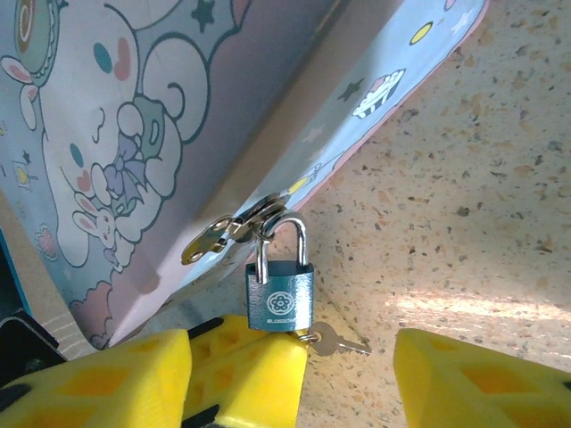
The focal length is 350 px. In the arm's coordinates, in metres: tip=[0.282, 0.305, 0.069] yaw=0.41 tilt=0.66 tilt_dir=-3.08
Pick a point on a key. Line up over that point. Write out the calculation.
Key: at (336, 343)
Where the gripper would land: (375, 273)
Gap right in the image ≈ -0.018 m
Gap up in the image ≈ -0.040 m
Image right, in the arm's axes = (cos(yaw), sin(yaw)) = (cos(0.41), sin(0.41)) = (0.917, 0.399)
Image up, in the arm's axes = (-sin(yaw), cos(yaw)) = (-0.399, 0.917)
Move = gap right · image right + gap up · image up = -0.018 · (0.917, 0.399) + (-0.040) · (-0.399, 0.917) = (-0.001, -0.044) m
New position = tip + move = (0.282, 0.305) + (-0.001, -0.044) = (0.281, 0.261) m
Distance to move = √((-0.001)² + (-0.044)²) = 0.044 m
Lined up to begin with (within 0.02 m)? 0.044 ≥ 0.02, so no
